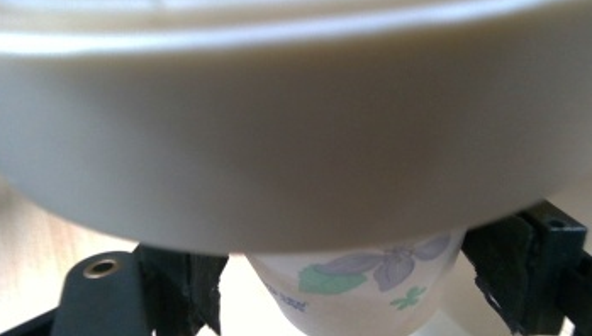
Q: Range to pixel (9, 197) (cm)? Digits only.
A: 30.2
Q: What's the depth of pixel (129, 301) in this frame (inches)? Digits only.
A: 2.2
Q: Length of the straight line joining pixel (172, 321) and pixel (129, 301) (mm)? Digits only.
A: 17
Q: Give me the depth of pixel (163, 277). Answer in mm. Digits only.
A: 69
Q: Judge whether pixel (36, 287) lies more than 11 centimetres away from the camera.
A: Yes
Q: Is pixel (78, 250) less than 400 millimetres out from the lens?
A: Yes
